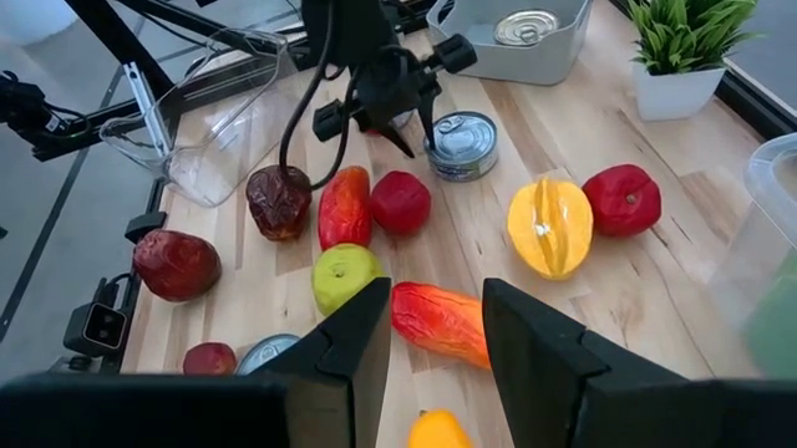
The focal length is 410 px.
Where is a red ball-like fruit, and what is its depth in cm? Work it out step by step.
Pixel: (400, 194)
Edge pixels: (379, 182), (421, 224)
Span in pixels = √((421 − 379)² + (224 − 182)²) = 59 px
True span ≈ 6.2 cm
Distance = focal length × true span / span in pixels = 410 × 6.2 / 59 = 43.1 cm
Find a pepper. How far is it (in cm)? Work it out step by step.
Pixel: (620, 191)
Edge pixels: (614, 167), (635, 234)
Span in pixels = √((635 − 614)² + (234 − 167)²) = 70 px
True span ≈ 6.1 cm
Distance = focal length × true span / span in pixels = 410 × 6.1 / 70 = 35.7 cm
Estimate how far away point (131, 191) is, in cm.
206.2
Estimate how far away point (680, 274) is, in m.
0.36
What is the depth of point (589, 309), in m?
0.36
